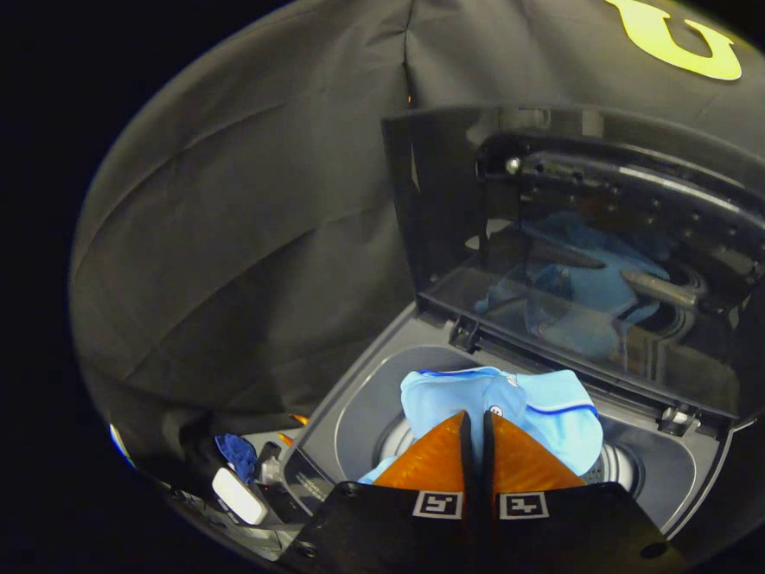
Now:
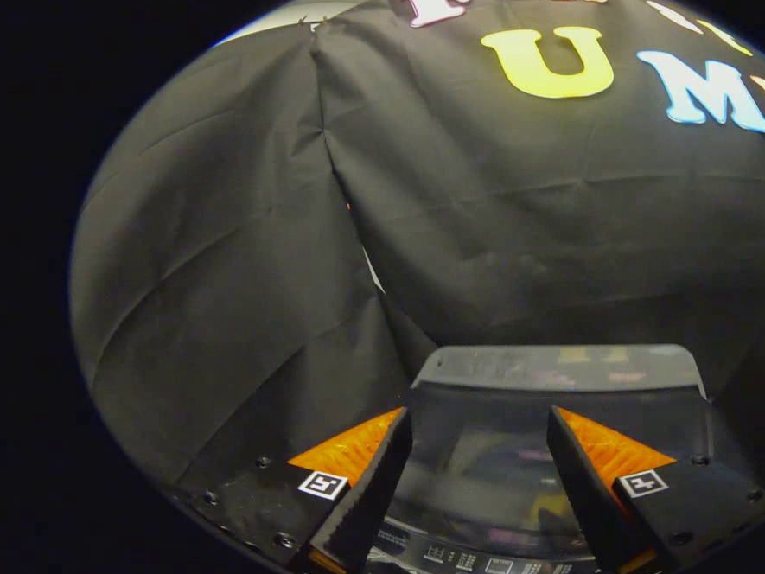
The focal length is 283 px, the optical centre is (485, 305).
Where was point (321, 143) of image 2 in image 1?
[399, 40]
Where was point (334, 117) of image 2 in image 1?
[422, 20]
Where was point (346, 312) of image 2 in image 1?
[370, 204]
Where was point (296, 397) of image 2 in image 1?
[288, 284]
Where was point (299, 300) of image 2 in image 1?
[322, 182]
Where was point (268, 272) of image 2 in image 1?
[297, 149]
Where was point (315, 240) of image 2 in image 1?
[361, 123]
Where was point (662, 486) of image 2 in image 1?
on the gripper
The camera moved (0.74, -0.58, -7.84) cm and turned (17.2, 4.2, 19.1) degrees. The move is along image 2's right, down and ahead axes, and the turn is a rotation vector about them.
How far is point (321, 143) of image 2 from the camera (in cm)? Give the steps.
Same point in image 1: (399, 40)
Lens distortion: too large to triangulate
Depth by eye ≈ 53.3 cm
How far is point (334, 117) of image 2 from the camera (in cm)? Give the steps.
Same point in image 1: (422, 20)
Lens distortion: too large to triangulate
Depth by eye ≈ 51.1 cm
